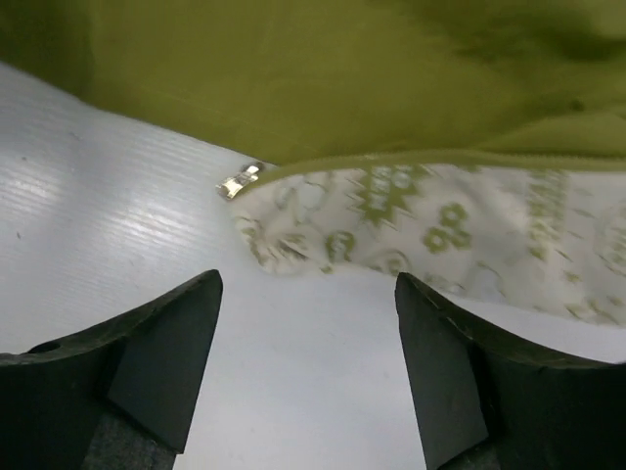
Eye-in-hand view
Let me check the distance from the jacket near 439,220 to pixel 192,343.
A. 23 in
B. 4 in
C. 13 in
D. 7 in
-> D. 7 in
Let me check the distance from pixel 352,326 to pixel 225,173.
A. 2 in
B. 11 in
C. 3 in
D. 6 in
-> D. 6 in
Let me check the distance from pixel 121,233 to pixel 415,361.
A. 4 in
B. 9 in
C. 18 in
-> B. 9 in
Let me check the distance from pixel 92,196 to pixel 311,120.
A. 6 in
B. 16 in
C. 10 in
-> A. 6 in
